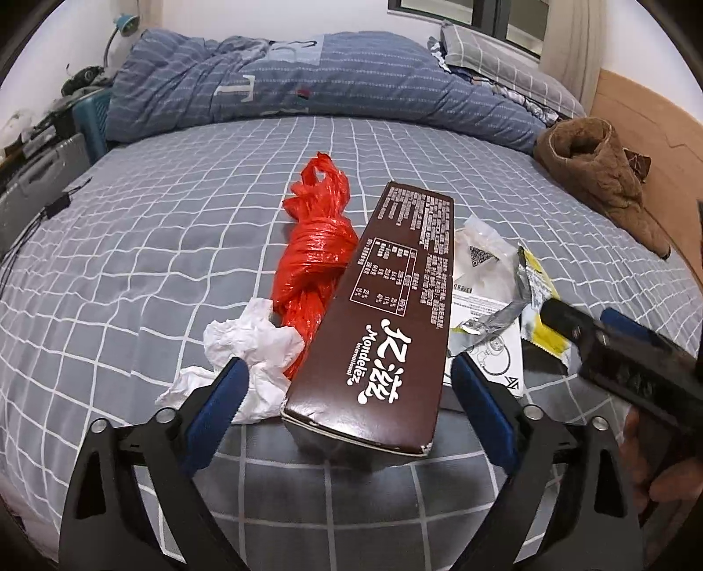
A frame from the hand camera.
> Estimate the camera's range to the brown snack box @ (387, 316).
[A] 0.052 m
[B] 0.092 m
[B]
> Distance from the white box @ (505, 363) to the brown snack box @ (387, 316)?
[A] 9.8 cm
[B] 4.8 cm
[A]
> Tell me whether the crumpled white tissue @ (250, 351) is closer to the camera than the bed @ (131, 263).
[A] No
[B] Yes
[B]
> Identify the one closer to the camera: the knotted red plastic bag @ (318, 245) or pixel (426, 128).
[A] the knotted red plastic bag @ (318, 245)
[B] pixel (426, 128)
[A]
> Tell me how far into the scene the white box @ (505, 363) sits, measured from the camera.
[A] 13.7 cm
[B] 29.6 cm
[A]
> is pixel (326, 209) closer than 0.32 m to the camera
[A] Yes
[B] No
[A]
